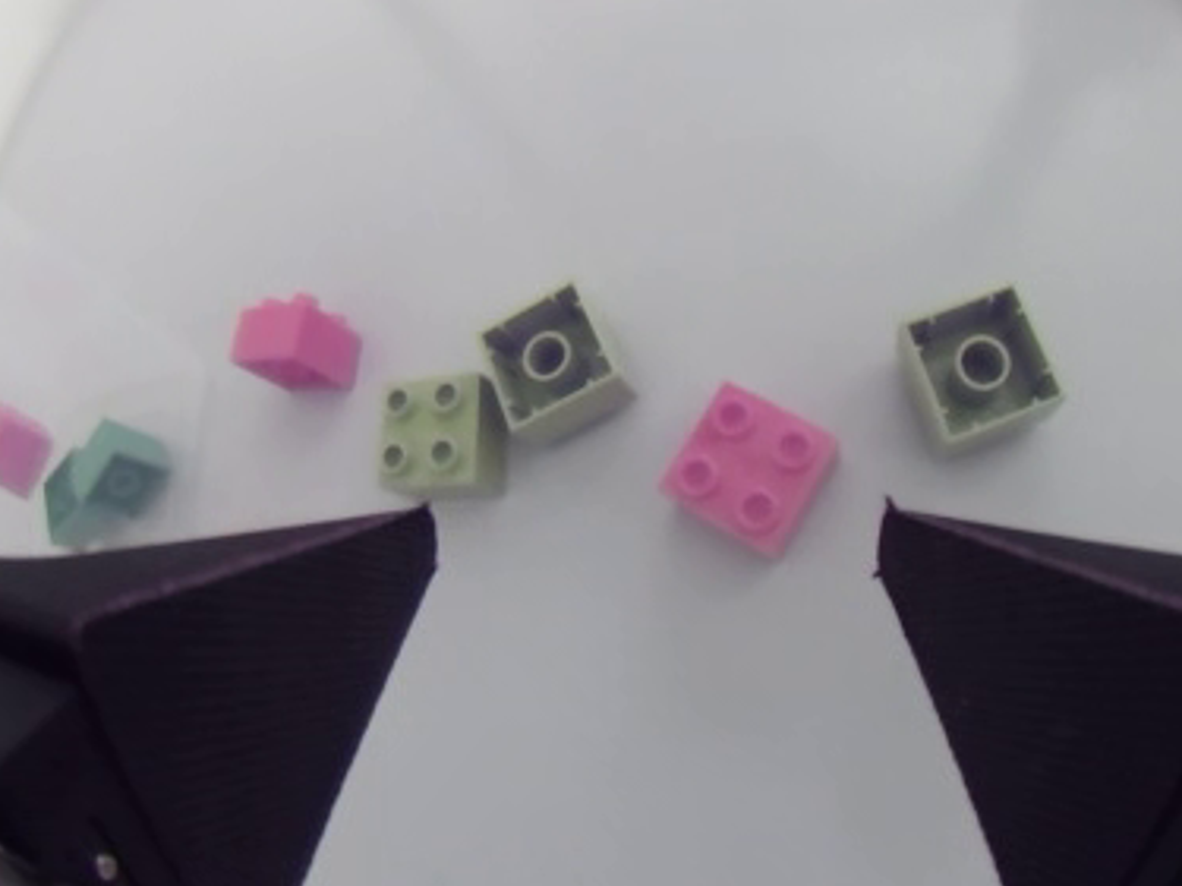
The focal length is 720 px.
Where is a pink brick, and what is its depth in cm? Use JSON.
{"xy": [751, 468], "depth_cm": 16.2}
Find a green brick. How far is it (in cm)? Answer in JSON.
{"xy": [442, 414], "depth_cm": 18.7}
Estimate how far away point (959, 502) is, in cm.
16.3
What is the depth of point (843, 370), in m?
0.184
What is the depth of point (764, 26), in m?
0.236
